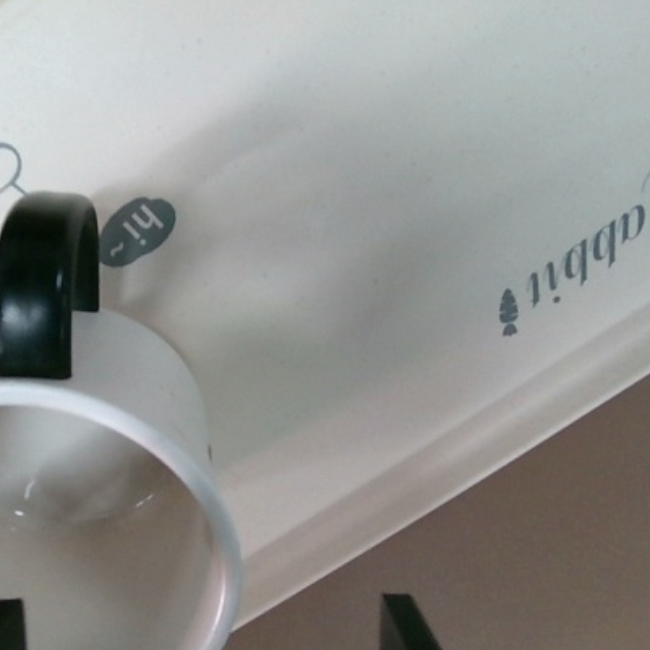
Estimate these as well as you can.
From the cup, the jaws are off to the right as seen in the photo.
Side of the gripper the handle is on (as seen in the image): left
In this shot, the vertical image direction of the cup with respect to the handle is down.
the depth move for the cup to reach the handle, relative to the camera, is closer
